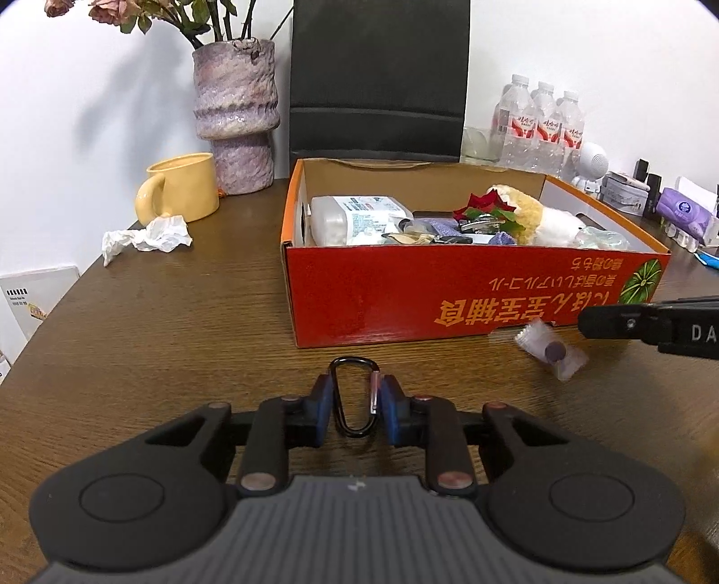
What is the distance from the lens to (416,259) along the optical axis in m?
0.175

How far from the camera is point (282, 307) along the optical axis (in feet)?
0.803

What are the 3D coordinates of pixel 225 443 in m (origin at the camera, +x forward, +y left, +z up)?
(0.084, 0.037, -0.040)

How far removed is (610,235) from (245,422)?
0.315m

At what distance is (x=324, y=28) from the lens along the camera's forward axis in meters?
0.347

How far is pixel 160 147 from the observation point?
0.506m

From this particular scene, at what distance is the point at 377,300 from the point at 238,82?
15.39 inches

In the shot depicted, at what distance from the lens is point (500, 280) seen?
19.1 centimetres

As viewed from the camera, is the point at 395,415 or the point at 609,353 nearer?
the point at 395,415

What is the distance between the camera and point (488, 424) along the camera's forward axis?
0.087 meters

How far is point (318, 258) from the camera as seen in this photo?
0.168 m

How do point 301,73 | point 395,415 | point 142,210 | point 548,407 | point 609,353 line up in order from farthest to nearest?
point 301,73, point 142,210, point 609,353, point 548,407, point 395,415

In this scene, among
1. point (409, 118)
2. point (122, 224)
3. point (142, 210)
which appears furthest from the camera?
point (122, 224)

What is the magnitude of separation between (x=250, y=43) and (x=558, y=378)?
51.3cm

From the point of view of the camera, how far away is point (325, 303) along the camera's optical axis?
0.187 m

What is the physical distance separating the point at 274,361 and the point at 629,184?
81.3 centimetres

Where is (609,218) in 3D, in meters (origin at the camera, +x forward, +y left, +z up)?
(0.285, -0.276, 0.091)

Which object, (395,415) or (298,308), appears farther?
(298,308)

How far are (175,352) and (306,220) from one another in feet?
0.522

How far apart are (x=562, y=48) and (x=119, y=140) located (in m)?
0.907

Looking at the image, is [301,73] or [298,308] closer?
[298,308]

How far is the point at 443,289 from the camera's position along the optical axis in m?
0.190

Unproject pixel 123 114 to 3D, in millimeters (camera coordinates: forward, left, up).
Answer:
(453, 450, 358)
